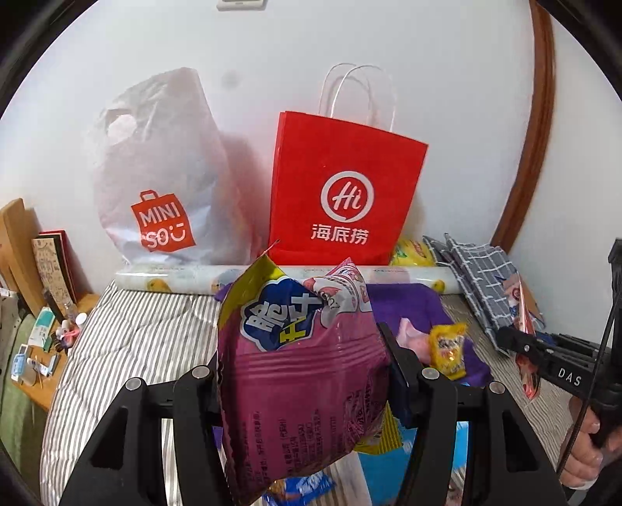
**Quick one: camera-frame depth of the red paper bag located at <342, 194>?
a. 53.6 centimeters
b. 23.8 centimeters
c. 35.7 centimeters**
c

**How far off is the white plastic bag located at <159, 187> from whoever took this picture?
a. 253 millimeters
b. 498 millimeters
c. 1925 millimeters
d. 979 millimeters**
a

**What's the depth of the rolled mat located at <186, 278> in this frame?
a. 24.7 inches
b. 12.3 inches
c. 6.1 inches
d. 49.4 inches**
b

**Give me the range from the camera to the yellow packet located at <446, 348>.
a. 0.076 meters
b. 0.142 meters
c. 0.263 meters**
c

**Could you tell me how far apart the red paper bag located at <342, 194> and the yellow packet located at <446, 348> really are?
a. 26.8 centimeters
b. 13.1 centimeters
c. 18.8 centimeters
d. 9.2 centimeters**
a

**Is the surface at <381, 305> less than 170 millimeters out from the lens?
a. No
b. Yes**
a

